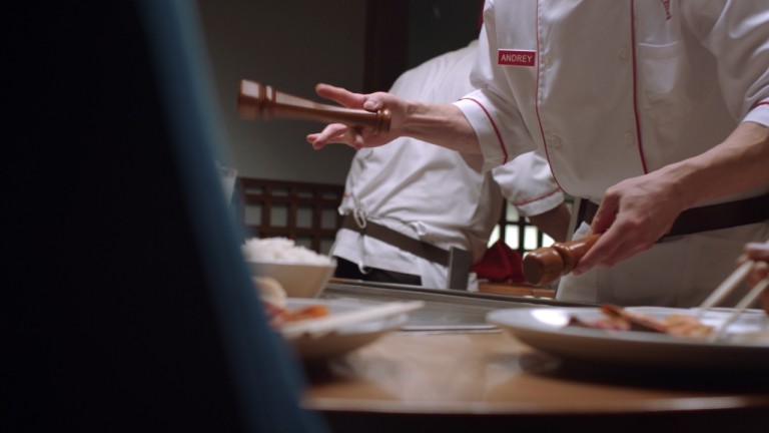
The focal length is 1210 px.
Is distance camera to the white bowl seen at [295, 277] smaller than 8 feet?
a. No
b. Yes
=> b. Yes
Which would the camera see as farther away: the copper pepper grinder seen at [303, 109] or the food on plate seen at [645, 323]?
a. the copper pepper grinder
b. the food on plate
=> a. the copper pepper grinder
depth check: point [147, 194] vs the bowl of rice seen at [289, 265], which is farther
a. the bowl of rice seen at [289, 265]
b. point [147, 194]
=> a. the bowl of rice seen at [289, 265]
What's the distance to point [638, 55] from the camera position?
a. 7.3 feet
b. 3.4 feet
c. 15.5 feet
d. 1.6 feet
=> a. 7.3 feet
Need depth of point [68, 284] from the camera.
a. 2.8 feet
b. 10.4 feet
c. 20.0 feet
d. 5.4 feet
=> a. 2.8 feet
10 feet — is point [745, 12] closer than that to the camera?
a. Yes
b. No
=> a. Yes
Can you measure the food on plate seen at [645, 323] to the bowl of rice seen at [289, 265]?
a. 1.5 feet
b. 2.8 feet
=> a. 1.5 feet
Measure how far the white bowl seen at [295, 277] and the copper pepper grinder seen at [303, 109] are from each other.
a. 1.3 feet
b. 2.3 feet
c. 0.5 feet
d. 0.8 feet
=> a. 1.3 feet
